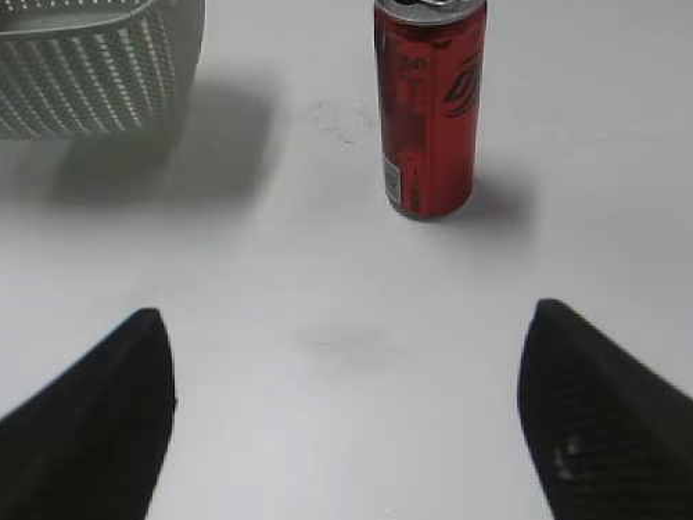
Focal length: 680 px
1. how far forward must the claw go to be level with the can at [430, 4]
I need it in millimetres.
Approx. 218 mm.
2. Which way, up or down in the wrist camera picture, should the jaws move so they point straight at the can?
Up.
